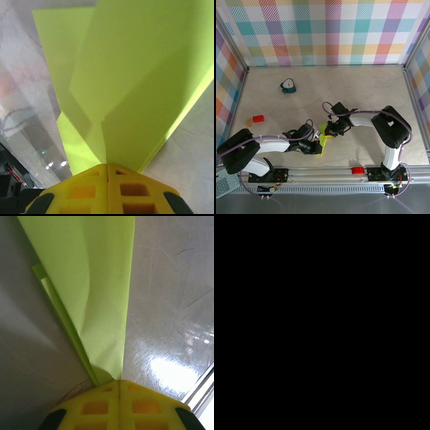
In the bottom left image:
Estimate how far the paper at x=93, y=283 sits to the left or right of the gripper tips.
left by 1.0 centimeters
